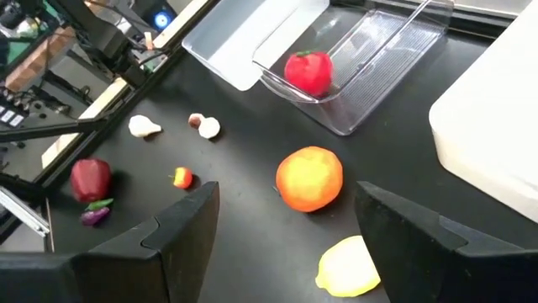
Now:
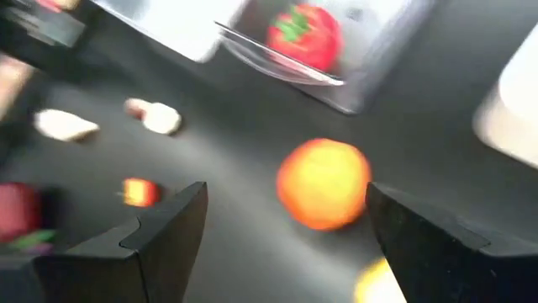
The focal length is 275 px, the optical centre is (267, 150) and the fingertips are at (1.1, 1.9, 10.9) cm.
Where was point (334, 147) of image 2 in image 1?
[318, 151]
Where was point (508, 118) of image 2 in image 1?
[439, 141]
